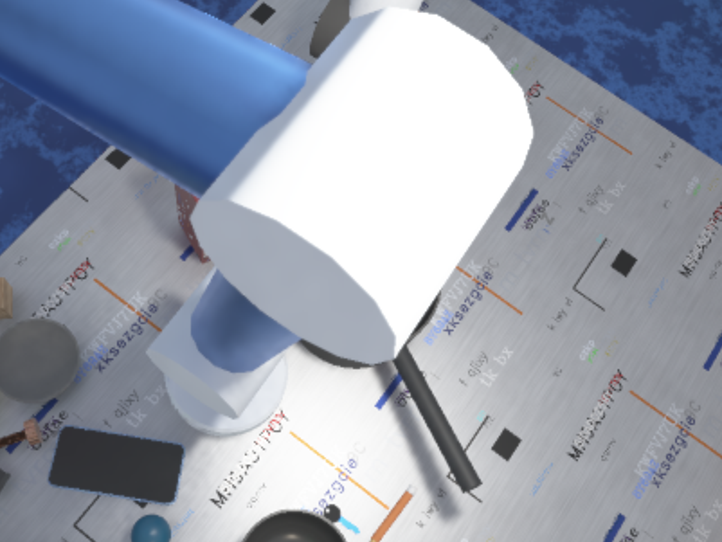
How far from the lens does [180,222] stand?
882mm

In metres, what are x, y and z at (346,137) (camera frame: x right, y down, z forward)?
(-0.006, -0.051, 0.282)

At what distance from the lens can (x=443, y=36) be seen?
0.31m

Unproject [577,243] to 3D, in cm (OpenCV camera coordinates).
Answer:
(28.1, -3.4, 99.0)

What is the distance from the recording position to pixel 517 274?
0.96m

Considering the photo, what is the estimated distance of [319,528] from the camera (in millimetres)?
768

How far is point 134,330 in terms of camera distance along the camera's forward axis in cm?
83.4

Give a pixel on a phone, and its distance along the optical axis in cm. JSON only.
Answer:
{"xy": [117, 465], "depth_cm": 76.7}

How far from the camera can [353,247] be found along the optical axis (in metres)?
0.27

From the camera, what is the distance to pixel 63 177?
1595 millimetres

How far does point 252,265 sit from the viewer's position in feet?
1.04
